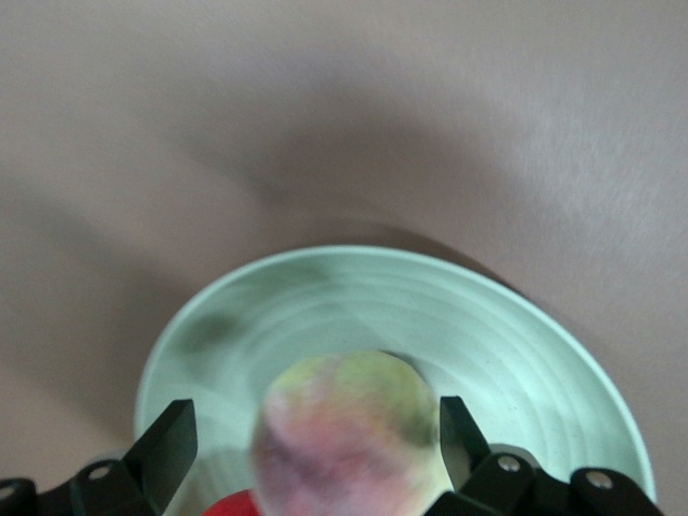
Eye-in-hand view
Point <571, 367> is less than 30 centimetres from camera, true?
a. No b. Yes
b. Yes
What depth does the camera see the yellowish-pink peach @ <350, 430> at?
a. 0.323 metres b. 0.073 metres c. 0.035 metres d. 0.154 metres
d. 0.154 metres
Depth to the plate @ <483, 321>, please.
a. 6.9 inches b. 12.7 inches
a. 6.9 inches
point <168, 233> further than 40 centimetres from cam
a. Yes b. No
b. No
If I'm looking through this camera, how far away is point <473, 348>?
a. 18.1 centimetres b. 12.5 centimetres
a. 18.1 centimetres
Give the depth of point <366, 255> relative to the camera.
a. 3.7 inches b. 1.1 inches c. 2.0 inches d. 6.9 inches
d. 6.9 inches
